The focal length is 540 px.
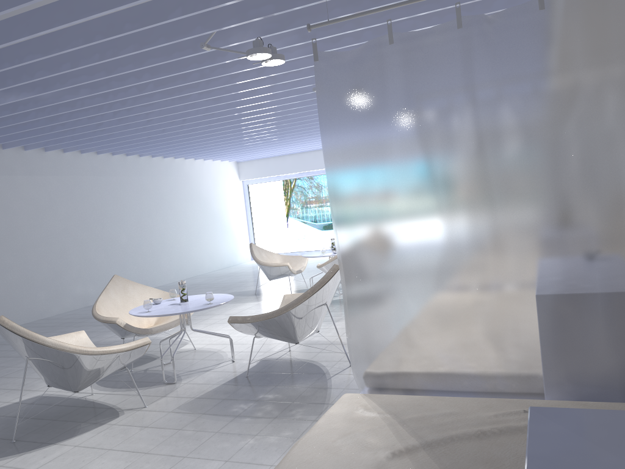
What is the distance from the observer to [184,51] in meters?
4.19

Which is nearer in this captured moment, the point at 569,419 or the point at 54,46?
the point at 569,419

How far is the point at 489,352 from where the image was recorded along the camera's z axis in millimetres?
2189

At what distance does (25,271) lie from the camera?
25.3ft

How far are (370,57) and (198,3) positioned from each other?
5.12ft

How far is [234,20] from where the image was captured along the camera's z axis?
3.61m

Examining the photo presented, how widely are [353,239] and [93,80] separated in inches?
129

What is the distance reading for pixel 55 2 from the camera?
3.29 metres

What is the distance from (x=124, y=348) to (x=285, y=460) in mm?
1937

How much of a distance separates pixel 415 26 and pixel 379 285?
2629 mm

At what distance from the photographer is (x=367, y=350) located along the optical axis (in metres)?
2.36

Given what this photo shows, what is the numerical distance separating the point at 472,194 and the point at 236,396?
222cm

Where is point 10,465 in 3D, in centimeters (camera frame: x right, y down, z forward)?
(-161, 124, 290)

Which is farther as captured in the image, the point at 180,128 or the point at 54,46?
the point at 180,128

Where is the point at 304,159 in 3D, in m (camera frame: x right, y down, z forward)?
(-0.18, -1.74, 12.63)

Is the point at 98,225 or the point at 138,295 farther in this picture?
the point at 98,225

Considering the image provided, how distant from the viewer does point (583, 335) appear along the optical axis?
205 cm

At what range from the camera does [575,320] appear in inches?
80.7

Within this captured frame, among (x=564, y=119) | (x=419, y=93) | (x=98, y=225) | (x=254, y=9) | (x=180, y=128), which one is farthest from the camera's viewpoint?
(x=98, y=225)

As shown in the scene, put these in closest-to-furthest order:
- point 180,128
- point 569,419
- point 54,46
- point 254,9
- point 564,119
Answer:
1. point 569,419
2. point 564,119
3. point 254,9
4. point 54,46
5. point 180,128

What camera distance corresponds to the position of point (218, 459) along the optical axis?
8.82ft

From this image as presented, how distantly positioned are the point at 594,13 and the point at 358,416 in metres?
1.69

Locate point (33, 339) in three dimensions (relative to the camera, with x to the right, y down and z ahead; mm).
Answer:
(-1626, 613, 3153)
